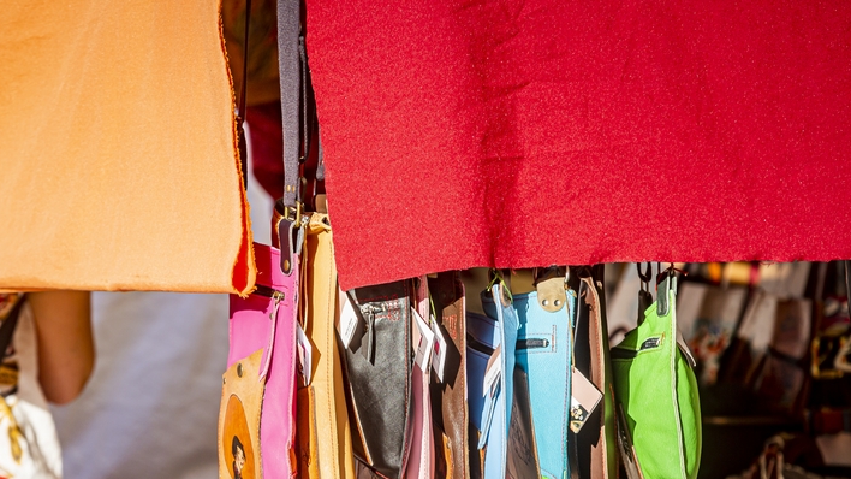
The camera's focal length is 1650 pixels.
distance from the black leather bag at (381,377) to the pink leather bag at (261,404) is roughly fourteen centimetres
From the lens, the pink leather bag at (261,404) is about one hundred eighty centimetres away.
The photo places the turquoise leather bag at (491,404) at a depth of one hundred seventy-five centimetres.
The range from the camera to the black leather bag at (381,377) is one hundred seventy-seven centimetres.
